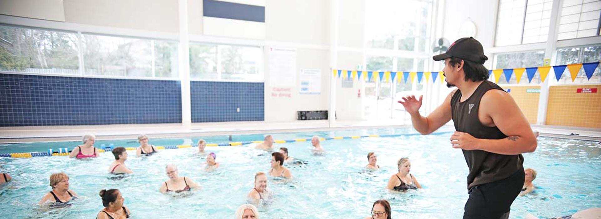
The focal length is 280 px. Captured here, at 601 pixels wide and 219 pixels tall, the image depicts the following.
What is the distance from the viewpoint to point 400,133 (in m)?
9.55

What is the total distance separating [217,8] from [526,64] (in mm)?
11494

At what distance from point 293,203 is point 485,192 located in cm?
286

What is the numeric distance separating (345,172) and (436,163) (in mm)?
2361

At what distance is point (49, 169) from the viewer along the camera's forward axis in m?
5.06

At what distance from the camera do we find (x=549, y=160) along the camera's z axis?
634 centimetres

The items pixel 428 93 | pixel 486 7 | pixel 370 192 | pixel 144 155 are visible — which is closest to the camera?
pixel 370 192

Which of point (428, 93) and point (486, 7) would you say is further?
point (428, 93)

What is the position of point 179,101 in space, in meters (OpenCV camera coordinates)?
(-3.94, -0.26, 9.11)

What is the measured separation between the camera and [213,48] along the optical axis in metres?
9.41

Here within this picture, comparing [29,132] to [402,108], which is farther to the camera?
[402,108]

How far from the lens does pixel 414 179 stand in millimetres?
4543

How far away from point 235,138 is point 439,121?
21.8 ft

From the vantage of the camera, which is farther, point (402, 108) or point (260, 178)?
point (402, 108)

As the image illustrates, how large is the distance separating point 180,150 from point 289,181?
3154 mm

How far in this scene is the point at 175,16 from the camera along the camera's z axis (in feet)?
28.5

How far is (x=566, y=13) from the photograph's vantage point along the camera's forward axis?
31.0ft

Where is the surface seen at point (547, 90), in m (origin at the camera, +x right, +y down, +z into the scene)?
(8.59, -0.67, 9.74)

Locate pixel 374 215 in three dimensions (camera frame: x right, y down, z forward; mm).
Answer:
(682, 975, 2570)

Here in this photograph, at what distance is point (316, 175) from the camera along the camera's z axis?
523cm

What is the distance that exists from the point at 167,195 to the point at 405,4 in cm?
1268

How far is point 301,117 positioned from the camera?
421 inches

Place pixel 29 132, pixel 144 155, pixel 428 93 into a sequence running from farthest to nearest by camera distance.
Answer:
pixel 428 93 > pixel 29 132 > pixel 144 155
